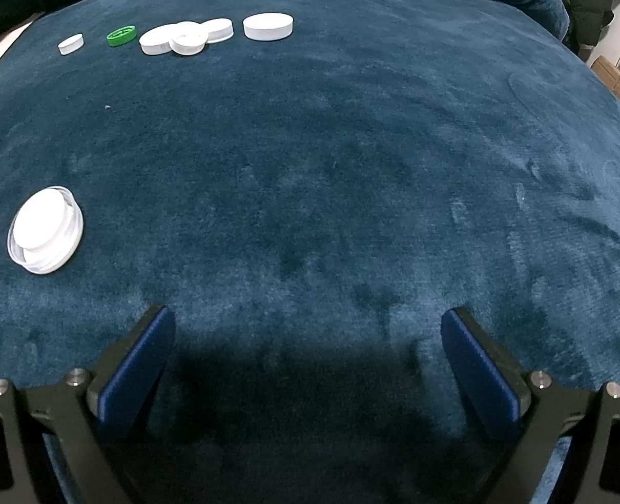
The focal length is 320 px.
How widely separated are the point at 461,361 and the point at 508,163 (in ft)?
0.39

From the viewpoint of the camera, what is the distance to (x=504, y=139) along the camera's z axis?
0.15 m

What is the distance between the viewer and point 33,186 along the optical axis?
11.9 centimetres

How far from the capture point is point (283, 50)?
190 mm

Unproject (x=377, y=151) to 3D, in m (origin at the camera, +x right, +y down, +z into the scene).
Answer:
(0.032, -0.046, 0.139)

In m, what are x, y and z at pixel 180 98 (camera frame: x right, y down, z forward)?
(-0.075, -0.087, 0.155)

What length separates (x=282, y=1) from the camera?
0.26 metres

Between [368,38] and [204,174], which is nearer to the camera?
[204,174]

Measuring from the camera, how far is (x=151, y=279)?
0.10 metres

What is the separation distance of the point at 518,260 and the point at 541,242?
0.02m

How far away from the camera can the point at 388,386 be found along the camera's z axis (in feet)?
0.30

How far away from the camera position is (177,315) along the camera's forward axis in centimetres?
9.8

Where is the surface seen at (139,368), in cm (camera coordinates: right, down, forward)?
(-4.7, 3.4, 7.5)

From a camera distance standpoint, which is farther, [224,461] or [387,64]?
[387,64]

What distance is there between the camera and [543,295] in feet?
0.35

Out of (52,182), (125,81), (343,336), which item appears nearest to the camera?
(343,336)

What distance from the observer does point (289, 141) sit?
13.9cm

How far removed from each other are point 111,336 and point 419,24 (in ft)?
1.18

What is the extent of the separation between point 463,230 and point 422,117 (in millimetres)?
75

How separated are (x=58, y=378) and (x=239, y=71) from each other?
19.2 centimetres

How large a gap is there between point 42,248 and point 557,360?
0.21 meters

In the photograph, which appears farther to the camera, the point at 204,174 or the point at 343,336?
the point at 204,174

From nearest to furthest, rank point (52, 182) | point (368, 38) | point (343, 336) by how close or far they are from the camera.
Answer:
1. point (343, 336)
2. point (52, 182)
3. point (368, 38)
